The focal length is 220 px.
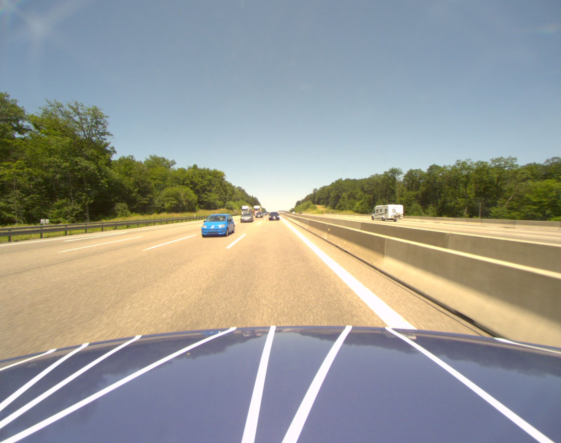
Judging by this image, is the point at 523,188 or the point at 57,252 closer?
the point at 57,252

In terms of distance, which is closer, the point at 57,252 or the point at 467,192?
the point at 57,252

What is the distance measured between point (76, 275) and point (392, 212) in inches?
1423

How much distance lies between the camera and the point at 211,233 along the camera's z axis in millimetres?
13810

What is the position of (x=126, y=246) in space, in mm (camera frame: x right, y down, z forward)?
(-8212, 1318, 11658)

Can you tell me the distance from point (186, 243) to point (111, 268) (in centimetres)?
511

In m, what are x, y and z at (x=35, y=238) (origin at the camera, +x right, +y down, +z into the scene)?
(-18.76, 1.31, 16.46)

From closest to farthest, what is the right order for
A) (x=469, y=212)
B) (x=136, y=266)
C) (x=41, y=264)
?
(x=136, y=266)
(x=41, y=264)
(x=469, y=212)

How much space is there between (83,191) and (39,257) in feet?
146

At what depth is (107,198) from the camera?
164 feet

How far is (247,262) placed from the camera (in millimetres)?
7482

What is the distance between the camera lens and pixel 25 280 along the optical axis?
5821mm

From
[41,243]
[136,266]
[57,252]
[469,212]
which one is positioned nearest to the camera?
[136,266]

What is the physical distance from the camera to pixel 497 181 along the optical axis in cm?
5992

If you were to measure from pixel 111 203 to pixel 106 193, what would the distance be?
10.9 feet

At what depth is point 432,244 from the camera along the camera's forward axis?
659 cm

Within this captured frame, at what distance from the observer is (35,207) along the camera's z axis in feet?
129

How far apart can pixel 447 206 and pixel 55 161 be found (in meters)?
104

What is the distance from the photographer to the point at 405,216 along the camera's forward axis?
104ft

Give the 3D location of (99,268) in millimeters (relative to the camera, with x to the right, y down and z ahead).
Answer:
(-5835, 1499, 7019)

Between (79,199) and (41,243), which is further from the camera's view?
(79,199)

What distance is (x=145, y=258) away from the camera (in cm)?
847

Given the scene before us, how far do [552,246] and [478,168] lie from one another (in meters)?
65.1
